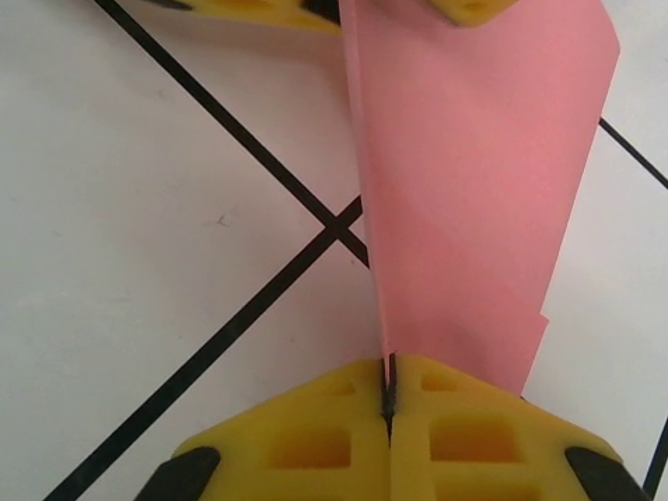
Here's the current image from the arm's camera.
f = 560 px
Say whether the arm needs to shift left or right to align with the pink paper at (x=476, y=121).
right
